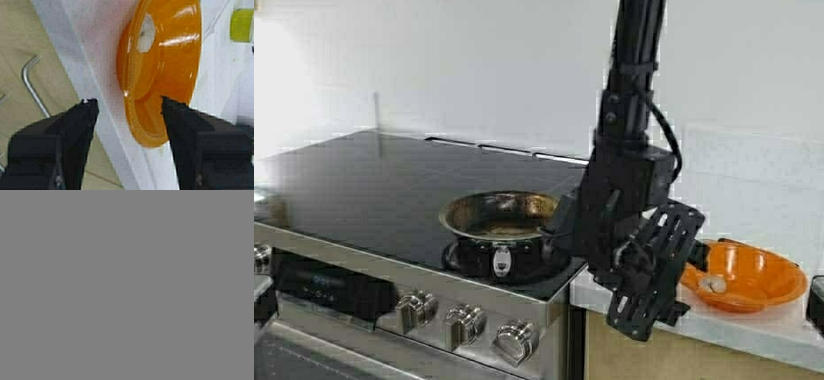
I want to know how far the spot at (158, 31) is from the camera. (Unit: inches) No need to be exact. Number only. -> 12
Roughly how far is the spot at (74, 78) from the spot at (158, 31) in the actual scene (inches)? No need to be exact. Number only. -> 5
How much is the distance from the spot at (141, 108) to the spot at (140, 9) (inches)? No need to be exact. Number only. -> 5
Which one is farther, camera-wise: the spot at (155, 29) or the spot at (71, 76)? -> spot at (155, 29)
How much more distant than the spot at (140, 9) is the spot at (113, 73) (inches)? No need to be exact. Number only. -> 2
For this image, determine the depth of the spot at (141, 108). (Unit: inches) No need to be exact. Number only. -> 11
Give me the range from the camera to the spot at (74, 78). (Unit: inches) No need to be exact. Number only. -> 9
